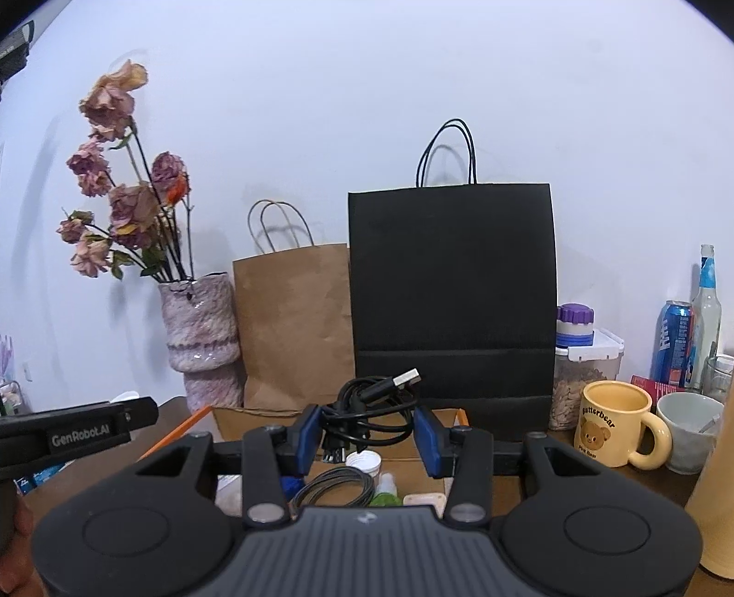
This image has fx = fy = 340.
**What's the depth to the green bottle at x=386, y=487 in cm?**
29.8 cm

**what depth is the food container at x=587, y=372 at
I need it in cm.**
37.3 cm

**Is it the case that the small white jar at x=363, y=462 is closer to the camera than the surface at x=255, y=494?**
no

